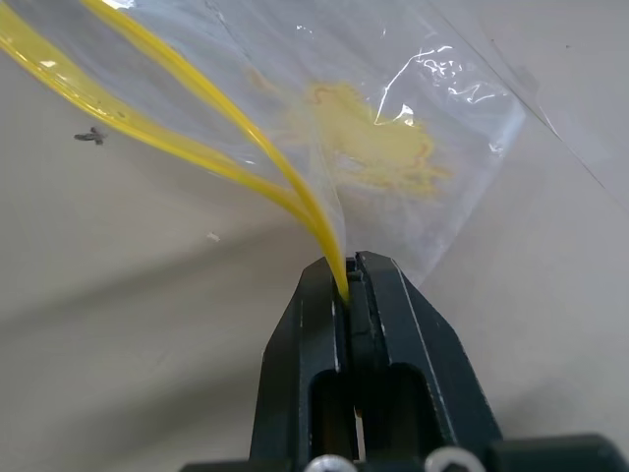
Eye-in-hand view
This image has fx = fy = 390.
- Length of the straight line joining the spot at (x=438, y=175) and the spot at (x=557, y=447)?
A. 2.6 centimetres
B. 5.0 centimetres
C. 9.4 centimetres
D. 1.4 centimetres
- C
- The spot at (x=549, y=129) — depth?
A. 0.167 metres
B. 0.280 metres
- A
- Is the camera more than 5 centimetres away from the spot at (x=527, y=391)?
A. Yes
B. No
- A
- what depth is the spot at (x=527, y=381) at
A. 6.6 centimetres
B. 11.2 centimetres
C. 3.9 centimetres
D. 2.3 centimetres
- B
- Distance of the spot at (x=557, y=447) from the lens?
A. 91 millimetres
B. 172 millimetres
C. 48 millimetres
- C
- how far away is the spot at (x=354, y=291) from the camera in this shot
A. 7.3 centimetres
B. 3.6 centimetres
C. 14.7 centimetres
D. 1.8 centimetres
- A
